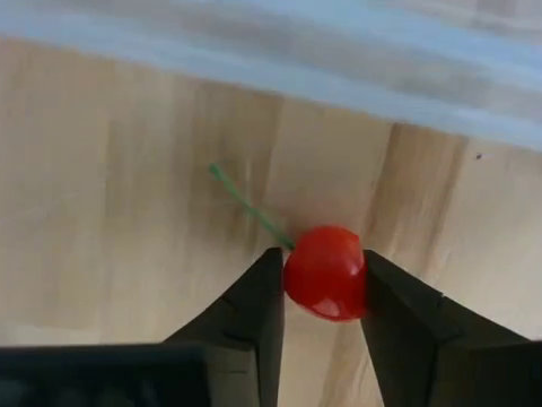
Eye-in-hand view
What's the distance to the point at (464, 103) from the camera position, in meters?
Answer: 0.100 meters.
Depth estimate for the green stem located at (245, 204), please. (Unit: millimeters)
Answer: 109 millimeters.
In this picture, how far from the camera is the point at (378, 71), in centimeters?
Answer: 9.8 centimeters.
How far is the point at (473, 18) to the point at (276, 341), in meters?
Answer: 0.096 meters.
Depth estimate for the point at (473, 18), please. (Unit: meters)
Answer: 0.093 meters.
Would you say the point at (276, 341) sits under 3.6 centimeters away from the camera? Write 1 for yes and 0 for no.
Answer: 0
